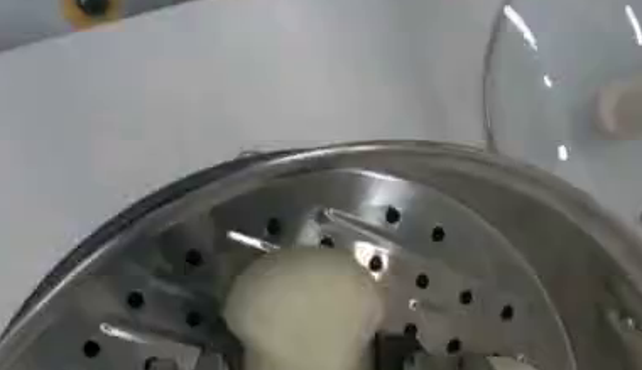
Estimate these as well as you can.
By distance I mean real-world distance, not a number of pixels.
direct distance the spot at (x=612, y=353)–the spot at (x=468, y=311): 2.5 inches
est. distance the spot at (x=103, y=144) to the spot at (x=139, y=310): 6.8 inches
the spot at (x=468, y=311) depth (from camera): 10.2 inches
